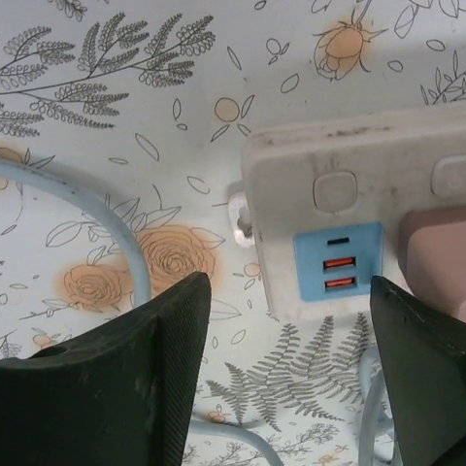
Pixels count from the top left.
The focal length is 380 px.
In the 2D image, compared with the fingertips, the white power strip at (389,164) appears higher.
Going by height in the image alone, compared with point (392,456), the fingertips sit higher.
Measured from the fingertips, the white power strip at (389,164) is 0.058 m away.
